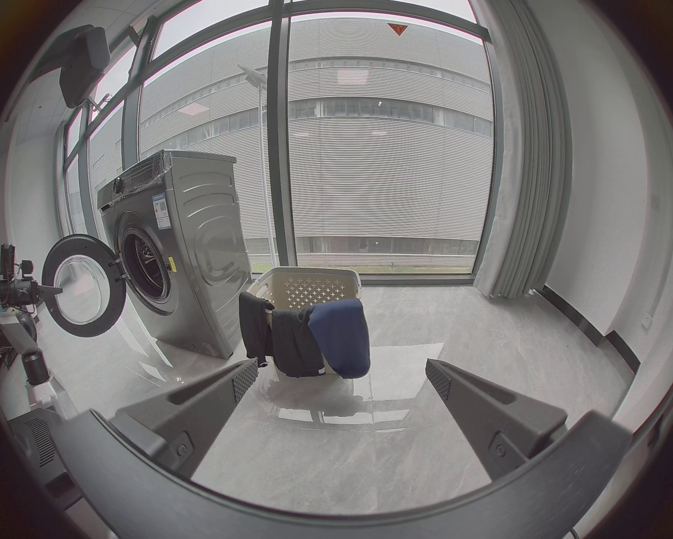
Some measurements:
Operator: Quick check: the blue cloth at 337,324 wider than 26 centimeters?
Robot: no
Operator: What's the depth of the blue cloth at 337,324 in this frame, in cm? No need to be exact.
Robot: That's 49 centimeters.
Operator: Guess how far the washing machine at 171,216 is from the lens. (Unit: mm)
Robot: 416 millimeters.
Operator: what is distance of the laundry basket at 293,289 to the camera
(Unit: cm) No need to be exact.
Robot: The depth is 79 centimeters.
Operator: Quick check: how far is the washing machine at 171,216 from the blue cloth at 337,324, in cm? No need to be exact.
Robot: Best guess: 59 centimeters.
